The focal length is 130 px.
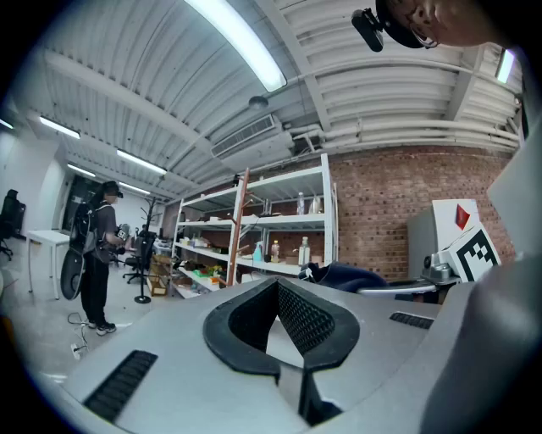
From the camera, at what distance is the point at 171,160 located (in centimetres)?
244.7

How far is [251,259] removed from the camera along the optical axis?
1.218 metres

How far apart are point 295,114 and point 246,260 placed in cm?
194.6

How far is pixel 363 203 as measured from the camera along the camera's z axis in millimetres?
1364

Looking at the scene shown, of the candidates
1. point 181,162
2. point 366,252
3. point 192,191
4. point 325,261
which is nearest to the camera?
point 325,261

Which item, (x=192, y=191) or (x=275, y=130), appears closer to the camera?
(x=275, y=130)

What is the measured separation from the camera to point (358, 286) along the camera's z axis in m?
0.147

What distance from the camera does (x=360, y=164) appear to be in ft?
4.799

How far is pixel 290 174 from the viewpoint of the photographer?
117.9 cm

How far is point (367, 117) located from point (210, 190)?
3.594 meters

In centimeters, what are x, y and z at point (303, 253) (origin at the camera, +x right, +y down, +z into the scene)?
(24.4, 30.7, 100.0)

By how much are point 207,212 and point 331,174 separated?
8.863 feet

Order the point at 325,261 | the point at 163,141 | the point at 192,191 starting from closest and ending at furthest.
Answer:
the point at 325,261 → the point at 163,141 → the point at 192,191

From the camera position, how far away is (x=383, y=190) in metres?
1.264

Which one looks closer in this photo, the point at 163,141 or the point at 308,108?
the point at 308,108

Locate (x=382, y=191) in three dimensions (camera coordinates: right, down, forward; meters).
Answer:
(1.324, -0.304, 1.268)

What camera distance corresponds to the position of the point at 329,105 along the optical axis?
1249 millimetres

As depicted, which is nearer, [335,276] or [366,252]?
[335,276]

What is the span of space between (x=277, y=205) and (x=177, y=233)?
90.53 inches

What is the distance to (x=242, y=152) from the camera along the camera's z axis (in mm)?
1858

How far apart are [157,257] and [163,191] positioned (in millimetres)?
3446

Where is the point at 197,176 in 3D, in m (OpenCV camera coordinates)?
(-2.142, -1.116, 3.232)

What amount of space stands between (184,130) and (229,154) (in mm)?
851
